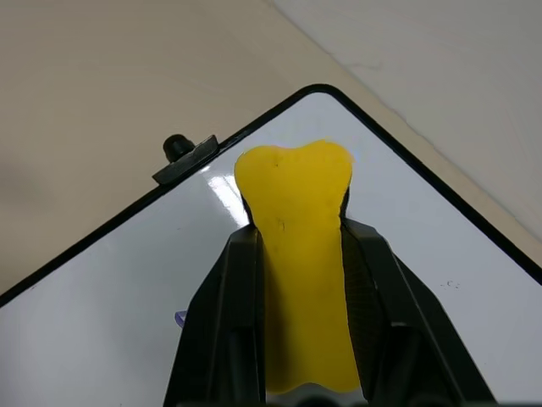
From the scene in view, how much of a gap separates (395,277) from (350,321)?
2.2cm

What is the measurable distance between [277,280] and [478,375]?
0.159 feet

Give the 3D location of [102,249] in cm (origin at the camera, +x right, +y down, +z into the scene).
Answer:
(-6.4, 1.8, 12.9)

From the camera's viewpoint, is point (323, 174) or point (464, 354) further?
point (323, 174)

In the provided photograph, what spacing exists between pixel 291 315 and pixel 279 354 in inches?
0.40

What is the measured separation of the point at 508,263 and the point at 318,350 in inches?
3.06

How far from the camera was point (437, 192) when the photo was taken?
128 mm

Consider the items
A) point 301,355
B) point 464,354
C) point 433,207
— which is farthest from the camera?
point 433,207

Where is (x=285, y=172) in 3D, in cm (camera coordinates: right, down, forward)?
(0.6, -0.9, 9.9)

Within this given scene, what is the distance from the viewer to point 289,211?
94 mm

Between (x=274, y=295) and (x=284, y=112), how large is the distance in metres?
0.086

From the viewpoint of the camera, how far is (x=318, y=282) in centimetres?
9.1

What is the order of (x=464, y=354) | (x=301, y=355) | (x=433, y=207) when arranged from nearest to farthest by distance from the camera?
1. (x=464, y=354)
2. (x=301, y=355)
3. (x=433, y=207)

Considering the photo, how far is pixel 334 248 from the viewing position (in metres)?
0.094

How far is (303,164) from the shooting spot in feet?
0.328

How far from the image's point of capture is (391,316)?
0.063 metres

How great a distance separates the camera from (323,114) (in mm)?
146

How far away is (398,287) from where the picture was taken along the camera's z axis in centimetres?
6.7

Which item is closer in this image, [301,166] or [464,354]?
[464,354]

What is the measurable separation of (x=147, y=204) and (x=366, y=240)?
3.58 inches

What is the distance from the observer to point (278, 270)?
9.2cm

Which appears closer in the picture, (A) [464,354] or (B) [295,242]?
(A) [464,354]

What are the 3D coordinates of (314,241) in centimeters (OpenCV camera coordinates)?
(1.3, 1.1, 9.4)
